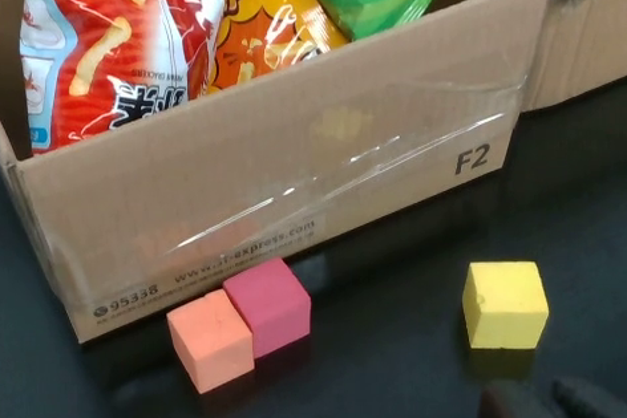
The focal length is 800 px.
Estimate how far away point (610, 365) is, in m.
0.452
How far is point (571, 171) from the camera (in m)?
0.552
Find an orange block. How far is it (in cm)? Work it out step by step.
Location: (214, 343)
Edges: (194, 302), (231, 379)
Size in the image = sqrt((231 - 194)^2 + (379 - 302)^2) = 85 px
True size ≈ 4.9 cm
Depth = focal length * true size / size in the image = 800 * 4.9 / 85 = 46.1 cm
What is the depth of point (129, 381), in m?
0.462
